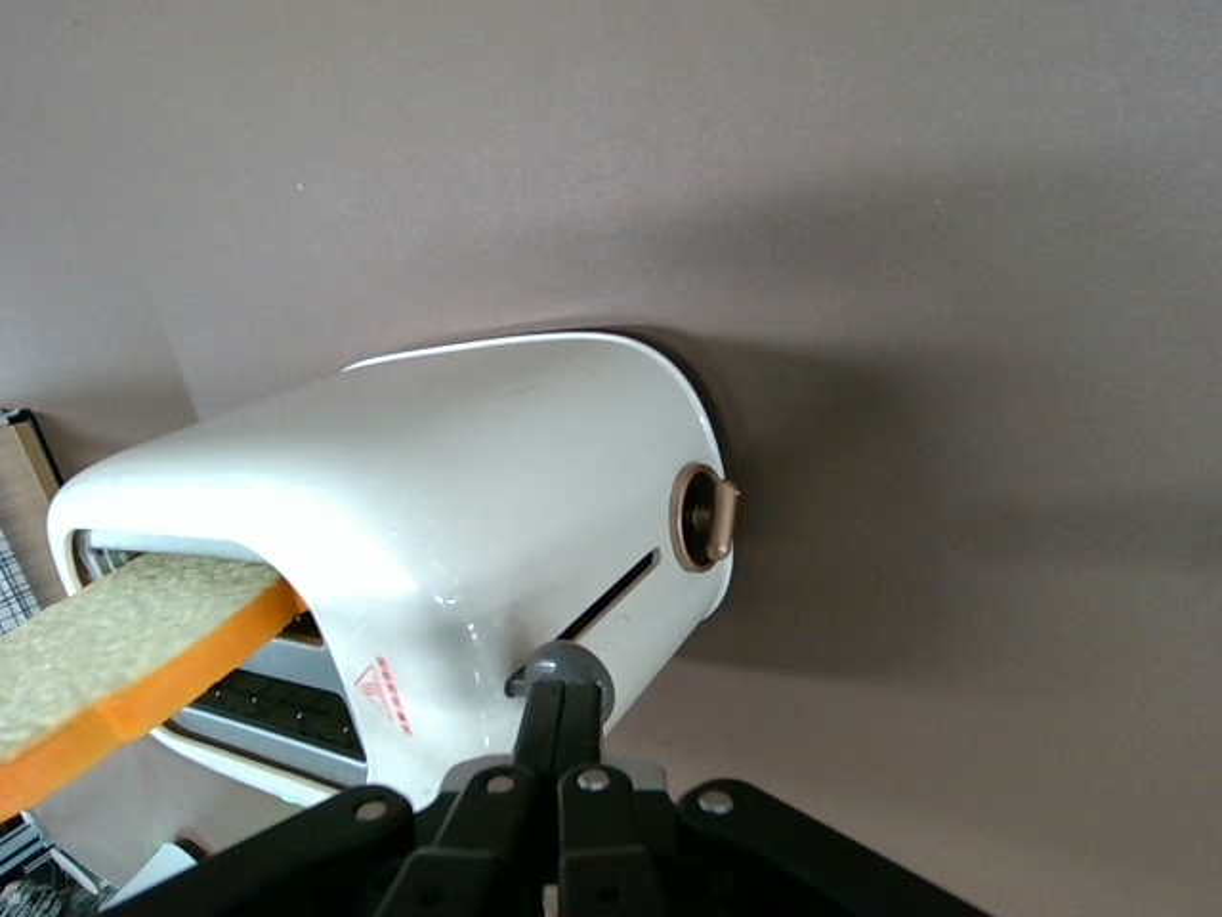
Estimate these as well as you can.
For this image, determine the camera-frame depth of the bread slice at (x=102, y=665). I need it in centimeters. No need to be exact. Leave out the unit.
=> 20
